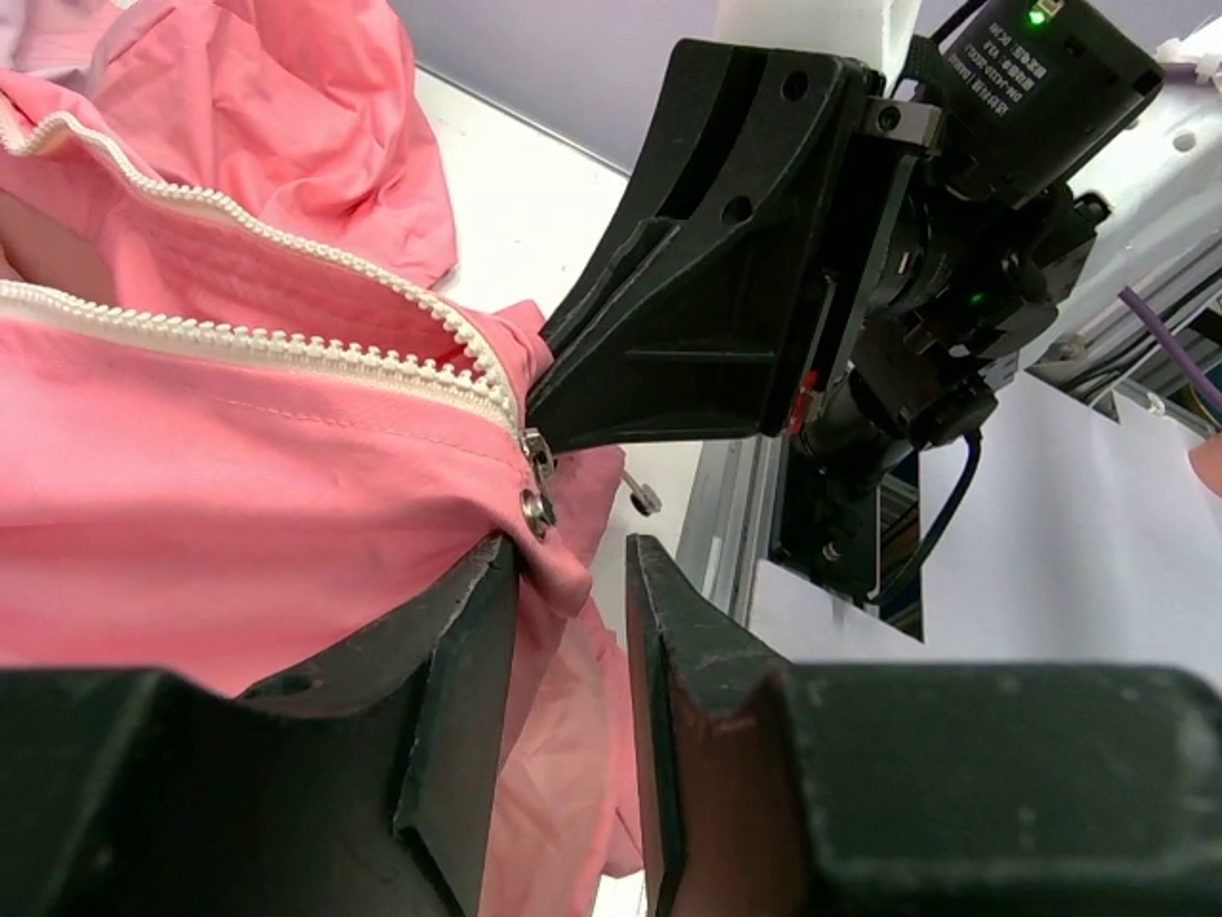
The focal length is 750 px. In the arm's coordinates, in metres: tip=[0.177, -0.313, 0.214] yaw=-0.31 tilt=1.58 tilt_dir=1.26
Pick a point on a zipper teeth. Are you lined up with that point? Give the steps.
Zipper teeth: pixel (367, 363)
Where the gripper would land if lowered vertically: (569, 550)
Offset right in the image ≈ -0.046 m
Offset up in the image ≈ 0.012 m
Image right, in the arm's axes = (cos(yaw), sin(yaw)) = (cos(-0.31), sin(-0.31)) = (0.952, -0.305)
Image up, in the arm's axes = (-sin(yaw), cos(yaw)) = (0.305, 0.952)
Move = offset right * image right + offset up * image up = -0.046 * (0.952, -0.305) + 0.012 * (0.305, 0.952) = (-0.040, 0.025) m
Goal = tip + move = (0.177, -0.313) + (-0.040, 0.025) = (0.137, -0.288) m
Length of the move = sqrt((-0.040)^2 + 0.025^2) = 0.047 m
Lined up (within 0.02 m)? 0.047 >= 0.02, so no
